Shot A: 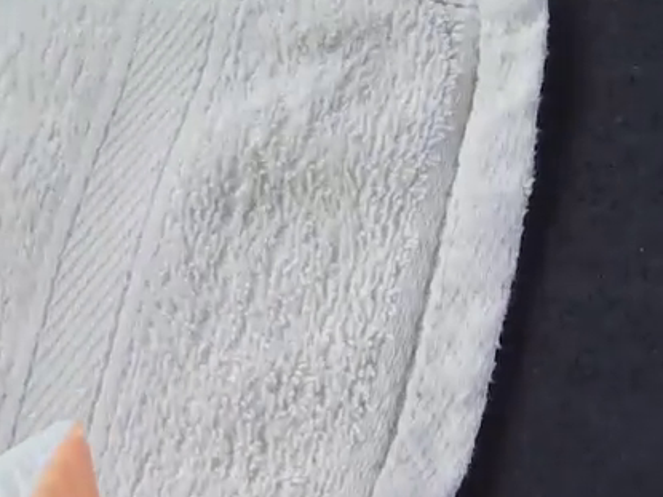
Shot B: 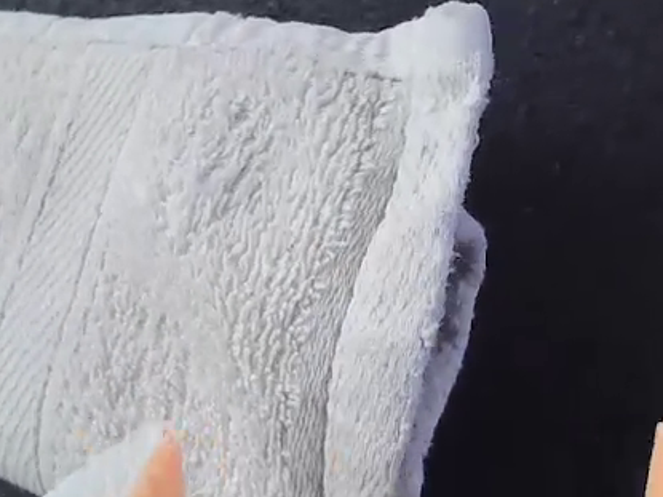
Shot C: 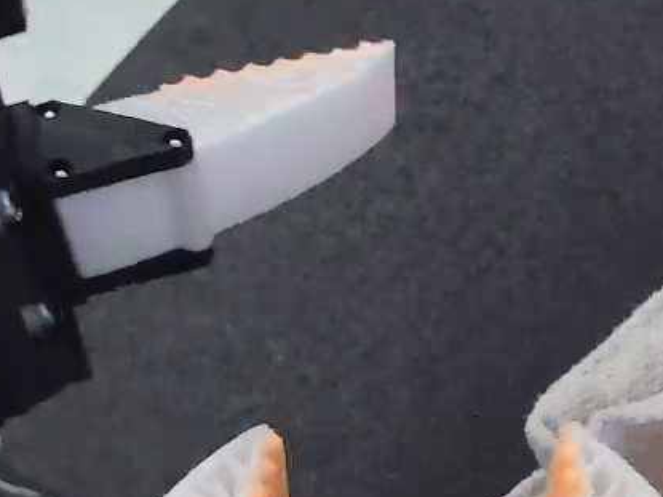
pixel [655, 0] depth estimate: 27.9 cm
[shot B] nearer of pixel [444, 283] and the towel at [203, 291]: pixel [444, 283]
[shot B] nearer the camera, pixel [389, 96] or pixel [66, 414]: pixel [389, 96]
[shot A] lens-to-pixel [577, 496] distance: 13.9 cm
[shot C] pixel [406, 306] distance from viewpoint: 27.9 cm
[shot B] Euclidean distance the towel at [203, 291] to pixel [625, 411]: 7.3 cm
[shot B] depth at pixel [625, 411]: 13.9 cm
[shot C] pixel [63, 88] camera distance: 42.9 cm
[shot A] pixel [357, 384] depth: 15.1 cm
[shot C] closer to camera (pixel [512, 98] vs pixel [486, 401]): pixel [486, 401]
